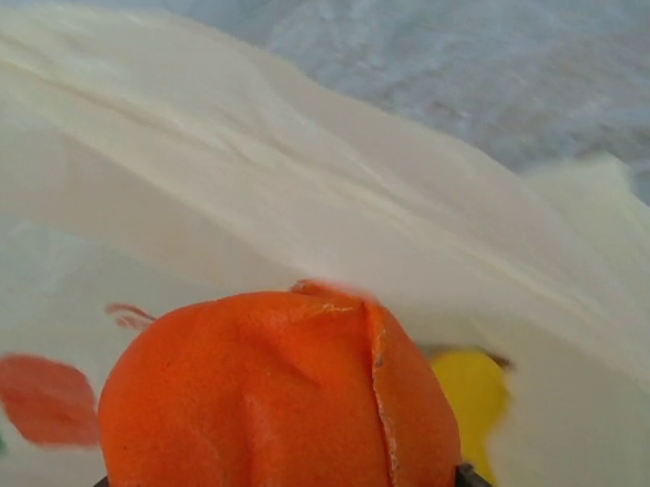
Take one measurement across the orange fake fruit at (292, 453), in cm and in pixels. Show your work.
True size ≈ 6.1 cm
Endpoints: (103, 453), (460, 453)
Apparent size = 460 - 103 = 357 px
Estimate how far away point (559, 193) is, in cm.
30.8
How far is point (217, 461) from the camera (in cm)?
7.7
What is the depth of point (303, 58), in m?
0.505
